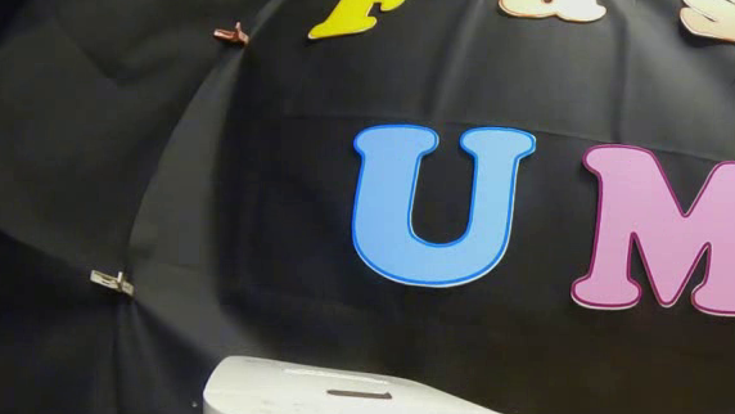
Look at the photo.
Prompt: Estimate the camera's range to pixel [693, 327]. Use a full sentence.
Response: Pixel [693, 327] lies at roughly 46.9 centimeters from the camera.

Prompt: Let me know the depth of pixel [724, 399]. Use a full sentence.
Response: Along the camera's viewing axis, pixel [724, 399] is 41.4 centimeters out.

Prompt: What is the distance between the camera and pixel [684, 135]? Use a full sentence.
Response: Measured from the camera, pixel [684, 135] is 54.3 centimeters away.

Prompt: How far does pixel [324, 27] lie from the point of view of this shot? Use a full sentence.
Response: Relative to the camera, pixel [324, 27] sits at a depth of 100.0 centimeters.

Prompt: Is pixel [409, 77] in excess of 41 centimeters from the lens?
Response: yep

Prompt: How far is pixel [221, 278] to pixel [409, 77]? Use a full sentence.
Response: The vector from pixel [221, 278] to pixel [409, 77] has a length of 60.8 centimeters.

